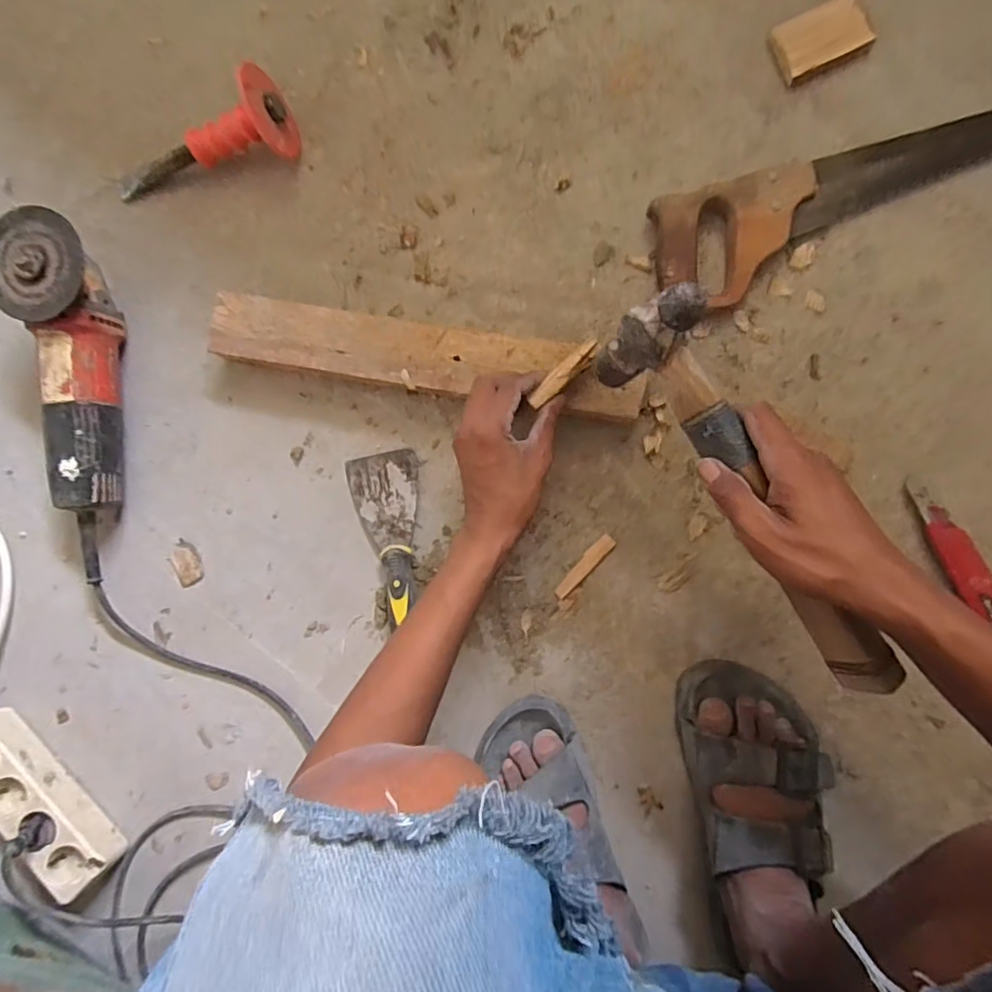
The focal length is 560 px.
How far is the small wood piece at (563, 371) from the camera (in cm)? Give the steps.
Edge pixels: (597, 341), (530, 408)
Physical size parallel to the image plane ≈ 7.7 cm
Size in the image = sqrt((597 - 530)^2 + (408 - 341)^2) = 95 px
Distance from the camera = focal length * physical size / size in the image = 560 * 7.7 / 95 = 45.4 cm
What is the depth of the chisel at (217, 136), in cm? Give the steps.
Edge pixels: (122, 194), (302, 146)
Physical size parallel to the image plane ≈ 18.5 cm
Size in the image = sqrt((302 - 122)^2 + (194 - 146)^2) = 186 px
Distance from the camera = focal length * physical size / size in the image = 560 * 18.5 / 186 = 55.7 cm
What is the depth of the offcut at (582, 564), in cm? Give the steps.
Edge pixels: (612, 537), (555, 597)
Physical size parallel to the image plane ≈ 7.7 cm
Size in the image = sqrt((612 - 555)^2 + (597 - 537)^2) = 83 px
Distance from the camera = focal length * physical size / size in the image = 560 * 7.7 / 83 = 52.0 cm
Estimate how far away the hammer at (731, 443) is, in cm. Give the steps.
Edge pixels: (656, 296), (868, 693)
Physical size parallel to the image plane ≈ 30.3 cm
Size in the image = sqrt((868 - 656)^2 + (693 - 296)^2) = 450 px
Distance from the camera = focal length * physical size / size in the image = 560 * 30.3 / 450 = 37.7 cm
